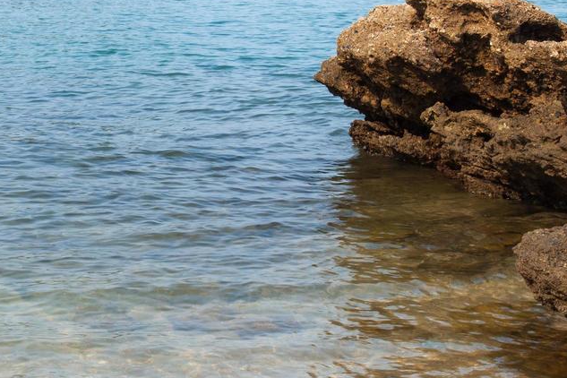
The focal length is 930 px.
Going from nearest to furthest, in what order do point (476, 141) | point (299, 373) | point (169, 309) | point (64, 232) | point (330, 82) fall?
point (299, 373)
point (169, 309)
point (64, 232)
point (476, 141)
point (330, 82)

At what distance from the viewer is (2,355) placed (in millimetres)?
6646

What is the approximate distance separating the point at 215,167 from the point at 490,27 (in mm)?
4294

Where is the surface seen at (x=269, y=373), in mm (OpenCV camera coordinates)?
(-104, 1279, 6531)

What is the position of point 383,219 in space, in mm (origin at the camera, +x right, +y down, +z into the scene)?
(1141, 337, 10745)

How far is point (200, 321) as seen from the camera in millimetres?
7514

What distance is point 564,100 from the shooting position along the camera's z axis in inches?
386

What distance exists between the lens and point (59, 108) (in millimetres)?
17711

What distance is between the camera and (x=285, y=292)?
27.1ft

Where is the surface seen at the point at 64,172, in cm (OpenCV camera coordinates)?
(-299, -23, 1262)

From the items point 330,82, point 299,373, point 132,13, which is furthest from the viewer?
point 132,13

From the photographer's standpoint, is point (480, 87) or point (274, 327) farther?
point (480, 87)

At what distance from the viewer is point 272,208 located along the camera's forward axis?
1117 cm

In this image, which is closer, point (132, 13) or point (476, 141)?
point (476, 141)

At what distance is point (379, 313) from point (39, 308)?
2.80 m

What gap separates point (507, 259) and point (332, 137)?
6618 millimetres

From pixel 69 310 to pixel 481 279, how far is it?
12.3ft

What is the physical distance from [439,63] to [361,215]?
2323 millimetres

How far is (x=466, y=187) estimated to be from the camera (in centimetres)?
1196

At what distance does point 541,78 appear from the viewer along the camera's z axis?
10516mm

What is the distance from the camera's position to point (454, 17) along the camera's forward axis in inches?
460

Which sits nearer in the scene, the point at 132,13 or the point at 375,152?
the point at 375,152

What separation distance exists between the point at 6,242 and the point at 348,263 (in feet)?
11.4
